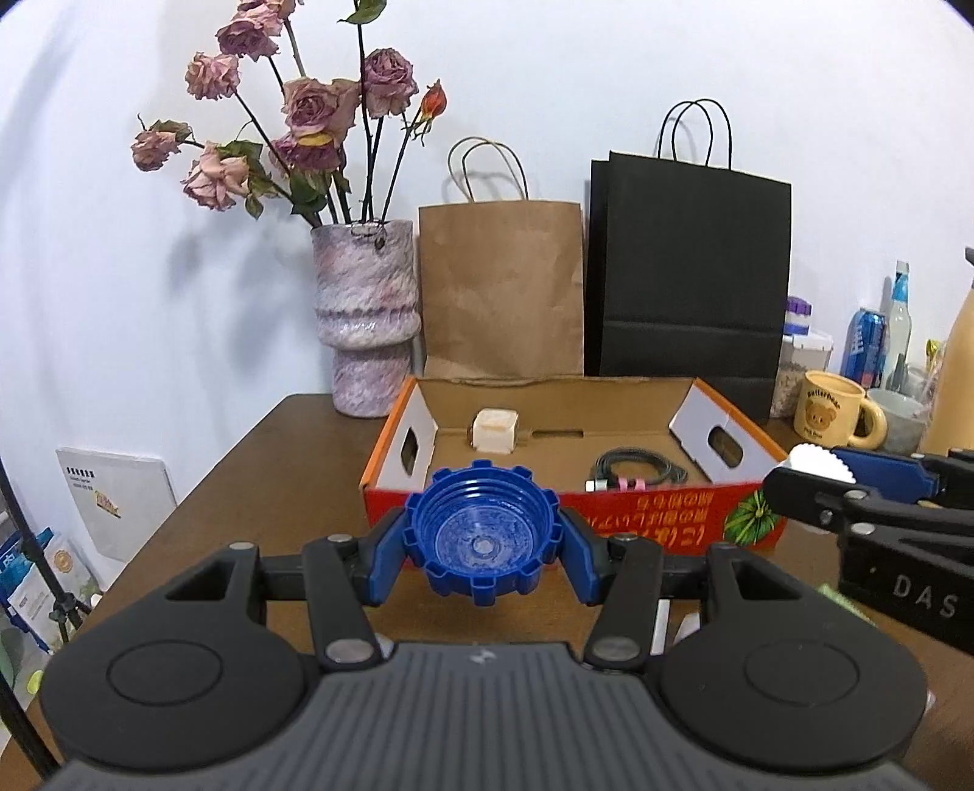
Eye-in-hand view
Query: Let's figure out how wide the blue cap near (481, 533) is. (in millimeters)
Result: 48
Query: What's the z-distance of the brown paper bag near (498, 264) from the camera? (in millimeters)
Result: 534
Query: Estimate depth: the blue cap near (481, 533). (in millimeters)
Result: 146
